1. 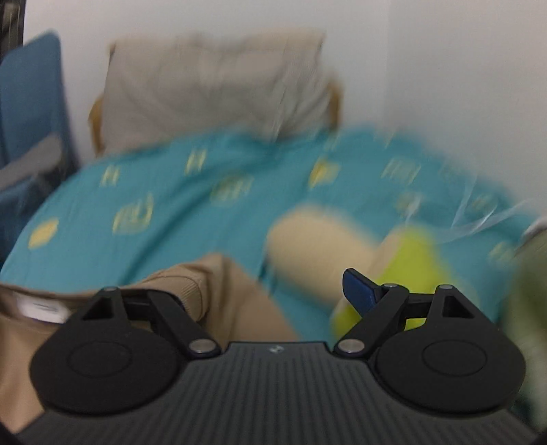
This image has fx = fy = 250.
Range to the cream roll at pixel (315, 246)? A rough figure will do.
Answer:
19 cm.
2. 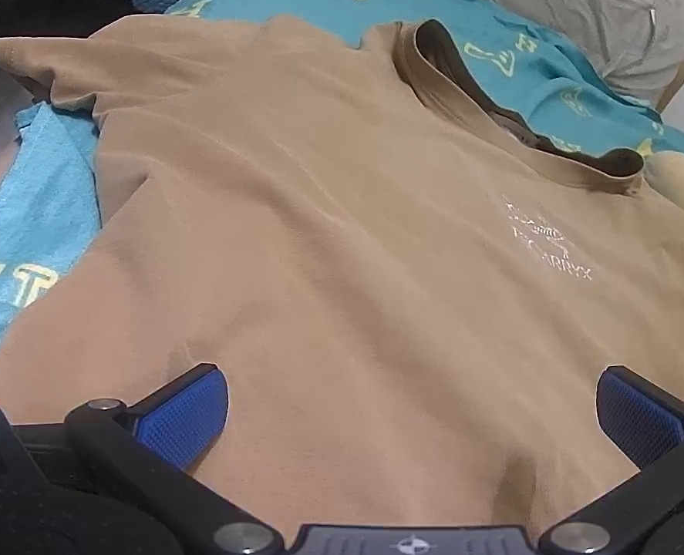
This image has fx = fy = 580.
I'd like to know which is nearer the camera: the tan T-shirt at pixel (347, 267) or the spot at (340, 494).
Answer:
The spot at (340, 494).
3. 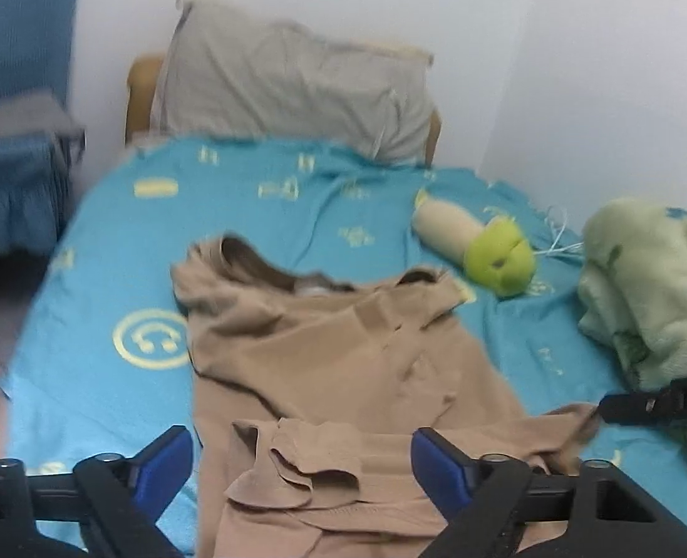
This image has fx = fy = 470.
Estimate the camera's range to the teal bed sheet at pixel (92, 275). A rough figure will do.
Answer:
43 cm.
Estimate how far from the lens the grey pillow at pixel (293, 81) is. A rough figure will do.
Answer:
99 cm.
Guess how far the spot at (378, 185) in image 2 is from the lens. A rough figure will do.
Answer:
28 cm.
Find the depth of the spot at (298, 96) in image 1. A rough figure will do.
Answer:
64 cm.
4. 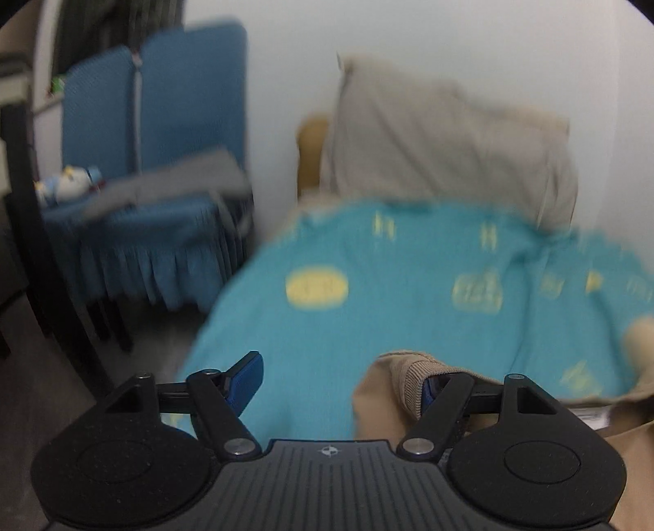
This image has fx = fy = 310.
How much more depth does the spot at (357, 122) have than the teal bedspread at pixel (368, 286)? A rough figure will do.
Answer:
29 cm.
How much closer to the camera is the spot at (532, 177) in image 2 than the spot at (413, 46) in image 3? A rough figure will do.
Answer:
80 cm.
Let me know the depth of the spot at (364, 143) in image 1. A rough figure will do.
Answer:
59 cm.
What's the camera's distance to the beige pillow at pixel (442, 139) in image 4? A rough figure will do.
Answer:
52 cm.
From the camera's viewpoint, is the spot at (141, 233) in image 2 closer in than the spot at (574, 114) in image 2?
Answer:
Yes.
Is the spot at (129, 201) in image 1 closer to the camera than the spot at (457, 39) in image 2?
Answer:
Yes.
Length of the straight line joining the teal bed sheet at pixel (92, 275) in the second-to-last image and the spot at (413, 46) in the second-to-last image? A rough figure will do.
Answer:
111 cm.
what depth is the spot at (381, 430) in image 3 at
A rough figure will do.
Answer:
31 cm.
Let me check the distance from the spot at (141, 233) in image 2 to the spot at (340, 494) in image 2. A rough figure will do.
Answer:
10 cm.
